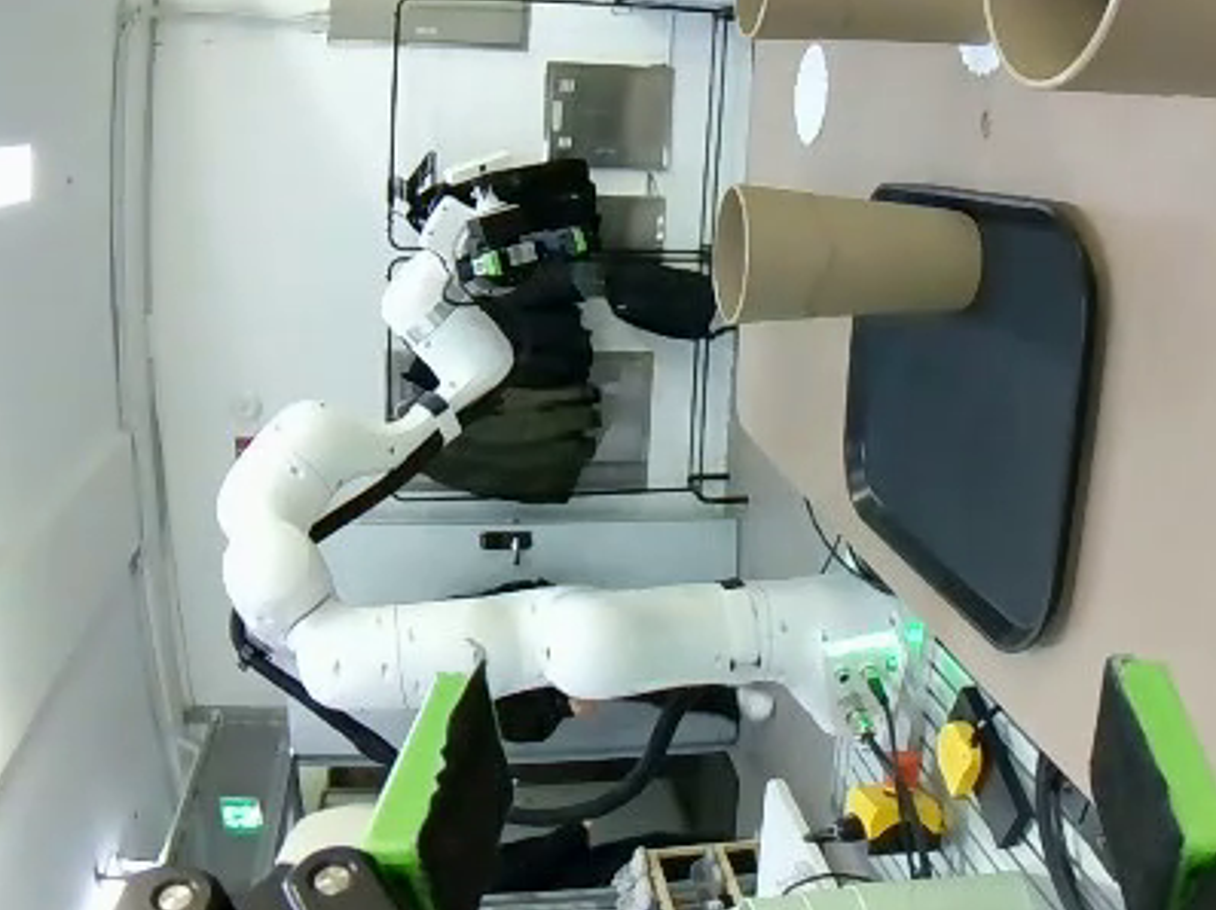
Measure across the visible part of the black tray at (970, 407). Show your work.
Physical size ≈ 26.6 cm
Opposite edges: (952, 604), (989, 196)
Size in pixels = √((989 - 952)² + (604 - 196)²) = 410 px
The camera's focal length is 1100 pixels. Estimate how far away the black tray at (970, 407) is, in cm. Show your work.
Distance from the camera = focal length × physical size / size in pixels = 1100 × 26.6 / 410 = 71.4 cm
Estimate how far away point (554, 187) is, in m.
4.072
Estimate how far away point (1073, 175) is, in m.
0.584
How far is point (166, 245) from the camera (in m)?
4.003
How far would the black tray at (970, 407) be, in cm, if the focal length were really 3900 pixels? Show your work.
Distance from the camera = focal length × physical size / size in pixels = 3900 × 26.6 / 410 = 253.0 cm
